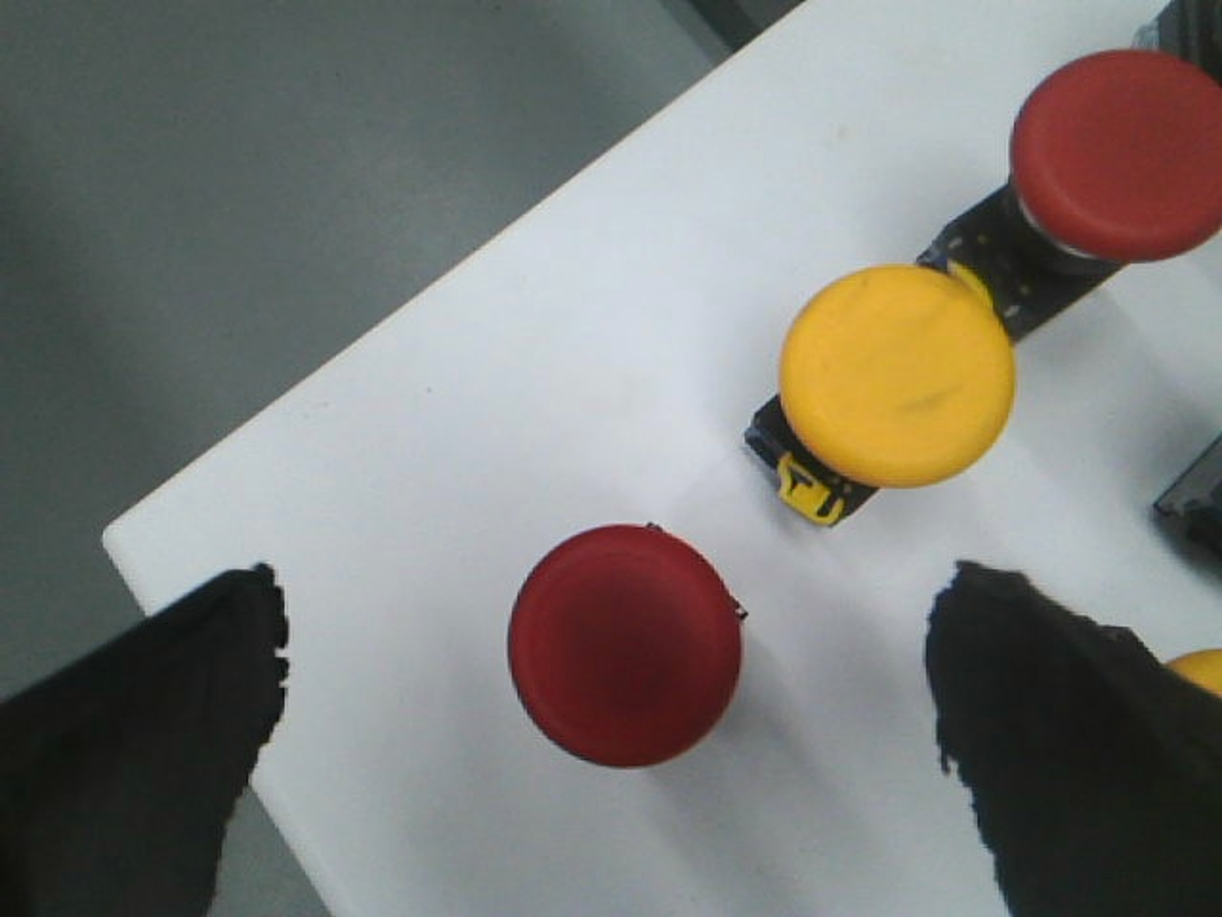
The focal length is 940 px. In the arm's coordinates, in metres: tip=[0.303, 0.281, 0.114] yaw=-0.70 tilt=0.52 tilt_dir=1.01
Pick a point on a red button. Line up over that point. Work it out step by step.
Red button: pixel (625, 640)
Spot straight below the gripper: (619, 661)
Error right in the image ≈ 0.000 m
Error up in the image ≈ 0.003 m
Image right, in the arm's axes = (cos(yaw), sin(yaw)) = (cos(-0.70), sin(-0.70)) = (0.765, -0.644)
Image up, in the arm's axes = (-sin(yaw), cos(yaw)) = (0.644, 0.765)
Move = error right × image right + error up × image up = 0.000 × (0.765, -0.644) + 0.003 × (0.644, 0.765) = (0.002, 0.002) m
Target = tip + move = (0.303, 0.281) + (0.002, 0.002) = (0.305, 0.283) m
Length of the move = √(0.002² + 0.002²) = 0.003 m
Lined up before the move (within 0.02 m)? 0.003 < 0.02, so yes
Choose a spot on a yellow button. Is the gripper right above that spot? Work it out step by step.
Yellow button: pixel (898, 358)
Spot straight below the gripper: (619, 661)
Error right in the image ≈ 0.045 m
Error up in the image ≈ 0.051 m
Image right, in the arm's axes = (cos(yaw), sin(yaw)) = (cos(-0.70), sin(-0.70)) = (0.765, -0.644)
Image up, in the arm's axes = (-sin(yaw), cos(yaw)) = (0.644, 0.765)
Move = error right × image right + error up × image up = 0.045 × (0.765, -0.644) + 0.051 × (0.644, 0.765) = (0.067, 0.010) m
Target = tip + move = (0.303, 0.281) + (0.067, 0.010) = (0.370, 0.291) m
Length of the move = √(0.067² + 0.010²) = 0.068 m
Lined up (within 0.02 m)? 0.068 ≥ 0.02, so no
